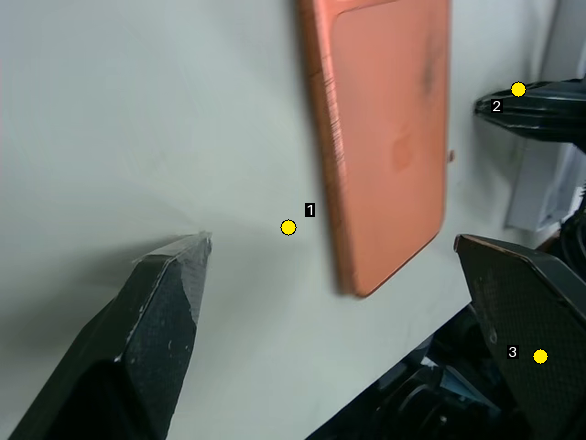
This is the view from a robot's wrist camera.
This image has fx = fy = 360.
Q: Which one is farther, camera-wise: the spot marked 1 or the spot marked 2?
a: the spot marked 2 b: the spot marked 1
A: a
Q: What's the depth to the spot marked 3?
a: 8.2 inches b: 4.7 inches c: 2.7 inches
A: c
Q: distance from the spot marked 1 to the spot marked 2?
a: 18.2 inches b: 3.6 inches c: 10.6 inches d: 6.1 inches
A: d
